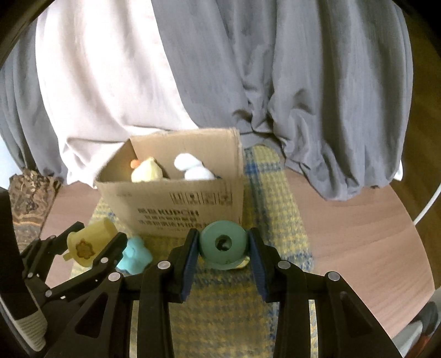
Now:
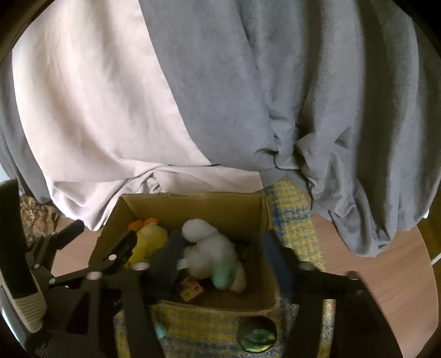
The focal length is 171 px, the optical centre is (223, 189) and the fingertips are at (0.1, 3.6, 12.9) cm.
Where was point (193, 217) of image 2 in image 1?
[182, 152]
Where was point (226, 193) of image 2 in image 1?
[207, 129]
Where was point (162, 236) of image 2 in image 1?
[157, 171]
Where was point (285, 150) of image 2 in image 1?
[258, 113]
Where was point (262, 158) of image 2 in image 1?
[240, 122]
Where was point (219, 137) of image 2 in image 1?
[205, 102]
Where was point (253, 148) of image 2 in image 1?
[230, 109]
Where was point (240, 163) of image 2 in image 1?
[222, 125]
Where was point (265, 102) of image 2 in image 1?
[239, 75]
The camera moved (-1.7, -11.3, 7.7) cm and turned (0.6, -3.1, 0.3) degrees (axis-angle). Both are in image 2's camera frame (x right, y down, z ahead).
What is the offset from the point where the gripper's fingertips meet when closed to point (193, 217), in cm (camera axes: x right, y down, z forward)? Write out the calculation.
Match in image 1: (182, 152)
Lens distortion: small
Corrected for the turn = (182, 152) rotated by (-0.6, 3.1, -0.3) degrees = (192, 154)
Parallax in y = 154 - 217 = -63 px
Pixels from centre = 154 - 189 = -35 px
Depth = (focal length * move down - pixels from centre * move ahead) / parallax = (171 * (-11.3) - (-35) * 7.7) / (-63) = (-1932.3 - (-269.5)) / (-63) = -1662.8 / (-63) = 26.4 cm
Right of the camera ~ -4.7 cm
Down from the camera ~ 4.5 cm
Offset = (right, down, depth) - fingertips = (-4.7, 4.5, 26.4) - (0.1, 3.6, 12.9) = (-4.8, 0.9, 13.5) cm
Between the fingers? no
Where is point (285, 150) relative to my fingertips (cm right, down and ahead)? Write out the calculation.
Match in image 1: (258, 113)
Lens distortion: too large to triangulate
Depth ~ 32.8 cm
Right of the camera ~ 12.8 cm
Down from the camera ~ -7.9 cm
Offset = (right, down, depth) - fingertips = (12.8, -7.9, 32.8) - (0.1, 3.6, 12.9) = (12.7, -11.5, 19.9) cm
Between the fingers? no
